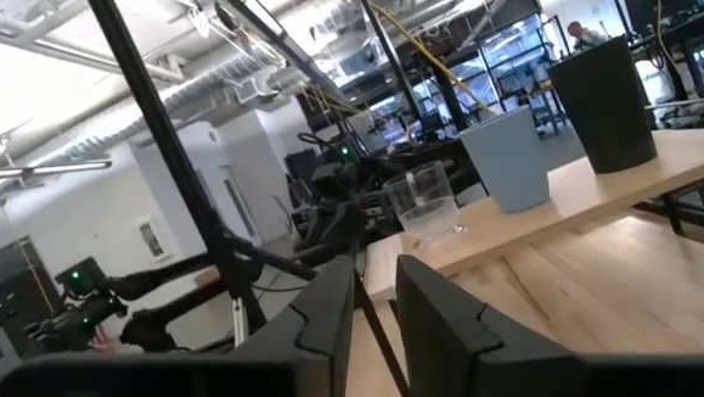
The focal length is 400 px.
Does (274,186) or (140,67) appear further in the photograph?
(274,186)

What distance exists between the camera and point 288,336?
62 millimetres

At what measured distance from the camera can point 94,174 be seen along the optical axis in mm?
4750

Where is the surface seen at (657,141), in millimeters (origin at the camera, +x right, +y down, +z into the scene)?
(364, -67, 475)

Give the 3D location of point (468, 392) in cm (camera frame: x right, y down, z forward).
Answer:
(1.9, 3.2, 6.4)

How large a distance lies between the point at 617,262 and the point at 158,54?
4.49 meters

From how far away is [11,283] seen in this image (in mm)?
4414

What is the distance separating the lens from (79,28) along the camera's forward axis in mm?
2934

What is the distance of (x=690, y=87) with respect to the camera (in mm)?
3622

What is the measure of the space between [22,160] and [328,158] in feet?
17.28

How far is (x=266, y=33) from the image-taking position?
3.06m

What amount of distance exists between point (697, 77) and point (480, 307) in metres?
4.76

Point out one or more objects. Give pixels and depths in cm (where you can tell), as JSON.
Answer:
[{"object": "black cup", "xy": [600, 102], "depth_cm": 41.3}, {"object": "blue cup", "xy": [510, 157], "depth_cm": 41.9}, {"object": "glass cup", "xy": [424, 206]}]

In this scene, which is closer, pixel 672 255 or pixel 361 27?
pixel 672 255

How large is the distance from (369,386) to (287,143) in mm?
4987

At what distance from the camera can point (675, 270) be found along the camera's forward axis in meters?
0.47

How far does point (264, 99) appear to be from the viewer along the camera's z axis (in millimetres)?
5206

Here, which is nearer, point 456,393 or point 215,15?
point 456,393
